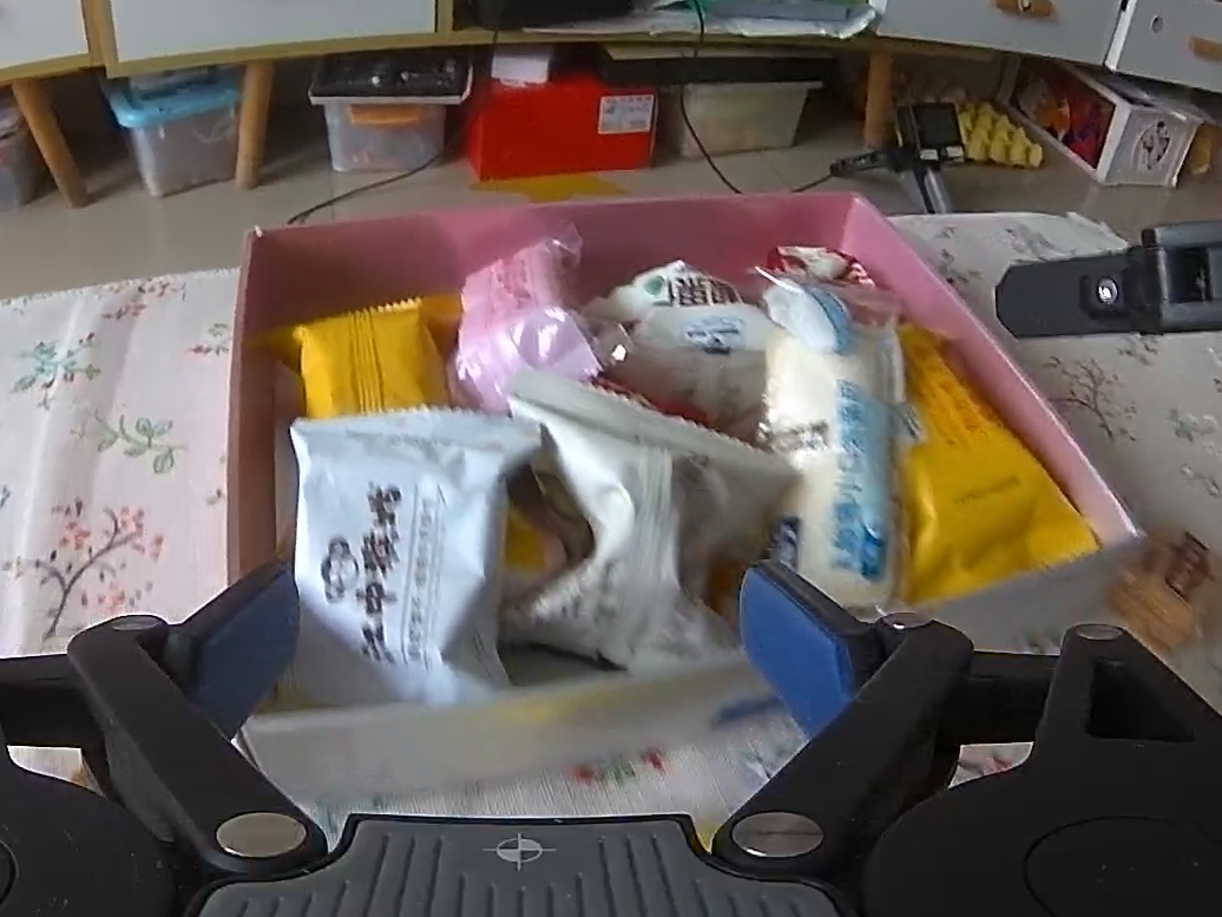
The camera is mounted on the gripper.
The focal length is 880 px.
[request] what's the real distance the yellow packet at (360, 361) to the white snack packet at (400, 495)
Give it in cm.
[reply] 5.9 cm
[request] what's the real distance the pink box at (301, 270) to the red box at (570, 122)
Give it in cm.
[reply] 79.1 cm
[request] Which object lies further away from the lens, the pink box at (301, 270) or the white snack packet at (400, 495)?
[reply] the pink box
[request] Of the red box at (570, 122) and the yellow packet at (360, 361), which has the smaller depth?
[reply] the yellow packet
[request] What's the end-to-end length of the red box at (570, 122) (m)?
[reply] 0.235 m
